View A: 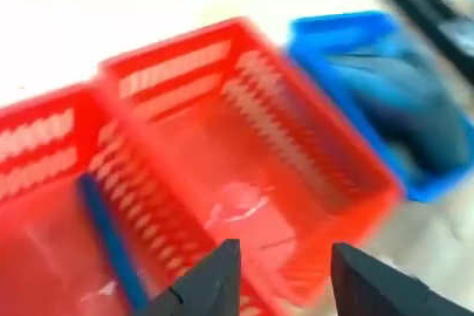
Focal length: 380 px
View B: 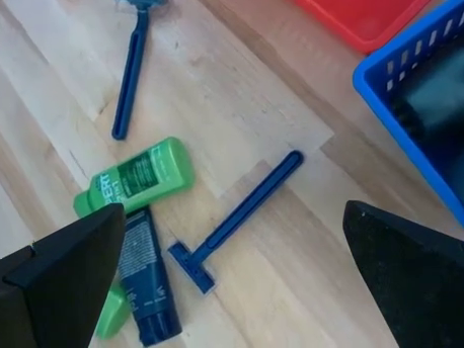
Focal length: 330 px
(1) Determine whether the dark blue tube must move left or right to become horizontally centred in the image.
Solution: Right.
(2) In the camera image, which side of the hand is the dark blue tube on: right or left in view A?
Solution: Left.
